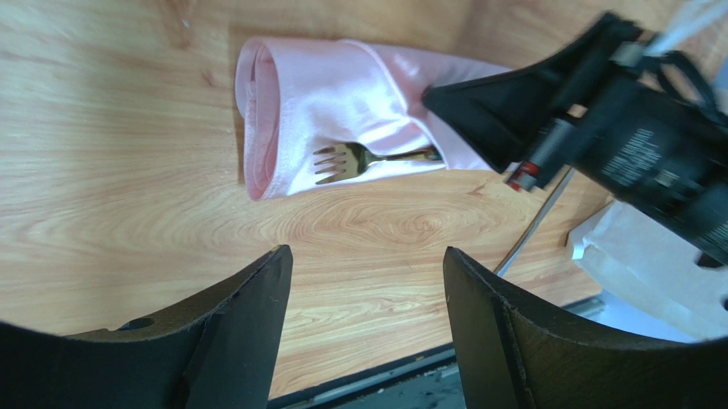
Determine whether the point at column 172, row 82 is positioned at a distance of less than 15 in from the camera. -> yep
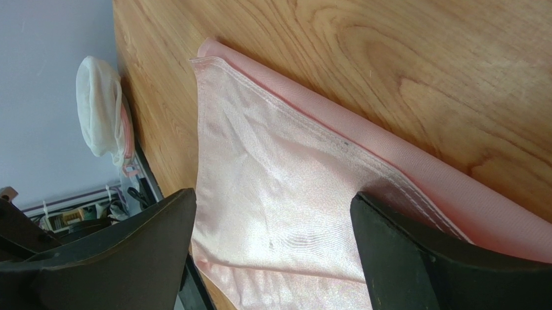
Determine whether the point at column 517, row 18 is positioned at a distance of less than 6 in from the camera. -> yep
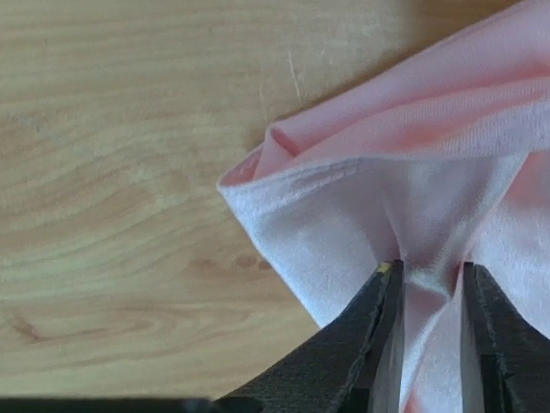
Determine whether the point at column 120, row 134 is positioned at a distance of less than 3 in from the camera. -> nope
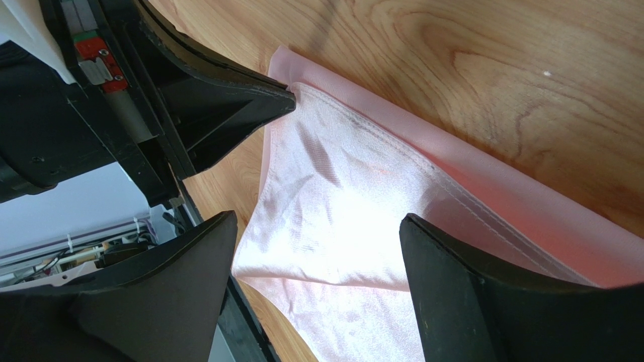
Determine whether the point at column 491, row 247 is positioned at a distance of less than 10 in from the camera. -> yep
